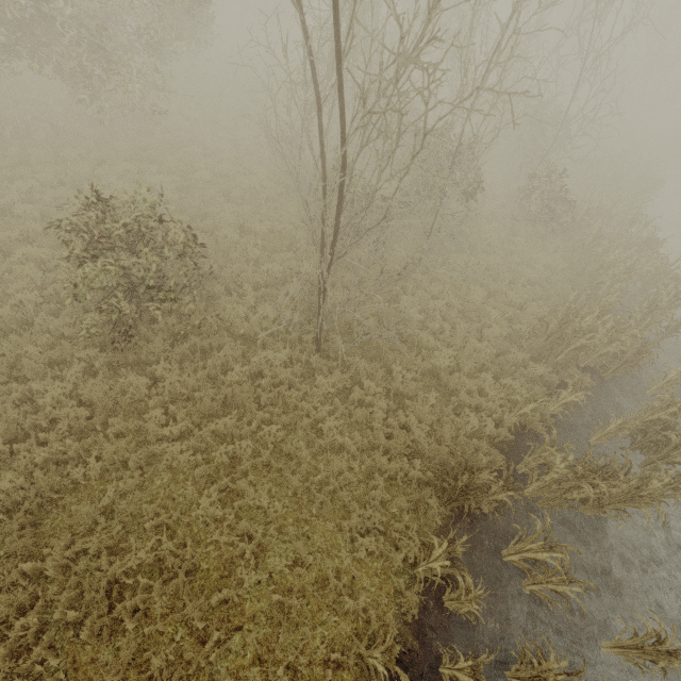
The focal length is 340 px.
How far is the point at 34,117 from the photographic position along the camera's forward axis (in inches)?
555

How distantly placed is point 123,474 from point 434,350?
301 inches

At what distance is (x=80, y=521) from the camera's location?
5262mm

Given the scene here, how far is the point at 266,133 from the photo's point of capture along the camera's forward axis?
11.8 meters

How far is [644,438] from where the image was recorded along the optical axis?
837 cm

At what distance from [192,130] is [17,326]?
1317cm

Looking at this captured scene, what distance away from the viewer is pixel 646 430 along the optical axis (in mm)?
8258

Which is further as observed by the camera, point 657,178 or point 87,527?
point 657,178

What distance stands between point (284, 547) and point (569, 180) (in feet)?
81.2

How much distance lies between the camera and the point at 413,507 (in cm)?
666

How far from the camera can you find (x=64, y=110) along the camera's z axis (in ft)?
50.5

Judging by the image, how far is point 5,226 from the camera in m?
9.30

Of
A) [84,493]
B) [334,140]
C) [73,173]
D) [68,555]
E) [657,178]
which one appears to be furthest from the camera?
[657,178]

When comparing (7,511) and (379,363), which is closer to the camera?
(7,511)

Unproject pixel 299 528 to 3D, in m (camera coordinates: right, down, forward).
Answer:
(-0.74, 3.39, 6.14)

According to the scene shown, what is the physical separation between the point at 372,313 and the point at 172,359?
5521 mm

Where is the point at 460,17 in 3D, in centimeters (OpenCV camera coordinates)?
(510, -1377, 1452)

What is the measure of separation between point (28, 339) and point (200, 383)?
3.74 metres

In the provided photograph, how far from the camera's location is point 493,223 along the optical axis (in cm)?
1490

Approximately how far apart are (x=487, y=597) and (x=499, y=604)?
0.22 m

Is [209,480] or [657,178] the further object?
[657,178]

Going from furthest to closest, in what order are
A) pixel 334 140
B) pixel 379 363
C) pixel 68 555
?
1. pixel 334 140
2. pixel 379 363
3. pixel 68 555

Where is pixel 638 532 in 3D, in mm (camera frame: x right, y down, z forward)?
(6448, 4149, 7355)
